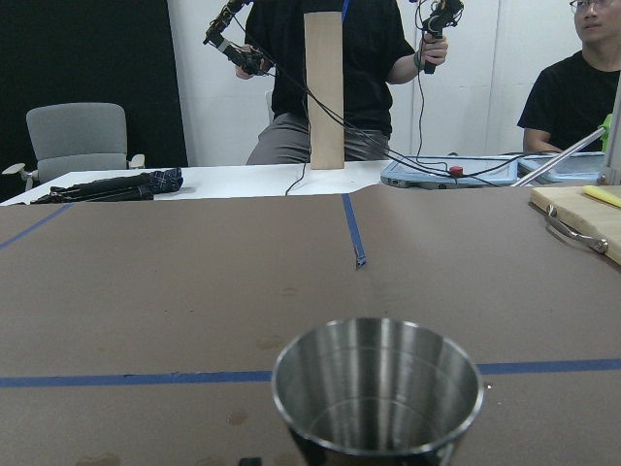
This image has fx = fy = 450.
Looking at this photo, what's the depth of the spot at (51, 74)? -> 2.20 metres.
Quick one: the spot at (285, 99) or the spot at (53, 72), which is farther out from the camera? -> The spot at (53, 72).
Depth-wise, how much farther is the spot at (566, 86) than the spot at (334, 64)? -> 0.47 metres.
